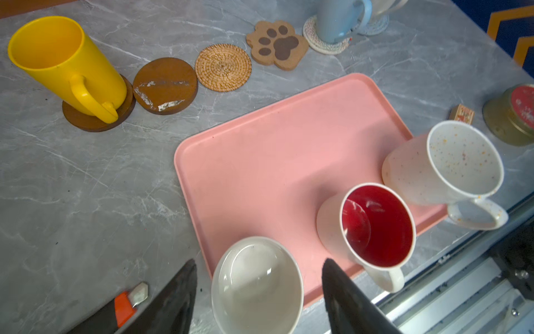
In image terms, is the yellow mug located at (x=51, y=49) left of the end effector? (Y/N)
Y
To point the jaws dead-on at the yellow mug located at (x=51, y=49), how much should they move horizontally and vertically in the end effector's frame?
left 27.8 cm / up 10.4 cm
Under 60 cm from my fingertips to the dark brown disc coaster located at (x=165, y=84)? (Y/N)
Y
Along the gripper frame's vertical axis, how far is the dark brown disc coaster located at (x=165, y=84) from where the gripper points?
up 5.7 cm
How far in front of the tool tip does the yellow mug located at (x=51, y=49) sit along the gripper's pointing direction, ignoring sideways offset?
23.2 cm
